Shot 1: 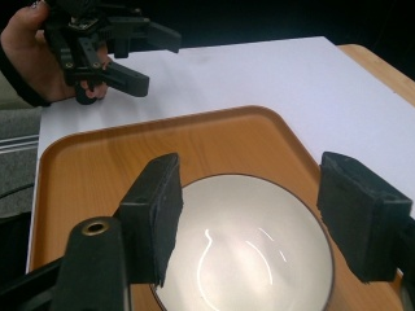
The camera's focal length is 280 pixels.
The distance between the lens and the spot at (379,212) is 6.5 cm.
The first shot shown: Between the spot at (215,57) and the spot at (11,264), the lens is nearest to the spot at (11,264).
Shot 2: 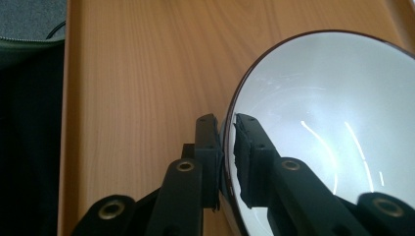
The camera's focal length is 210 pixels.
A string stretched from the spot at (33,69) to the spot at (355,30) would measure 32.1 cm.
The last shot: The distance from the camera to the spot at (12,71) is 22.9 cm.
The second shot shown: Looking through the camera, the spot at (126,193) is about 13.3 cm away.
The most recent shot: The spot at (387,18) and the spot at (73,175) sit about 26.9 cm from each other.
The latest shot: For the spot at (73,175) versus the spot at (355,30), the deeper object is the spot at (355,30).
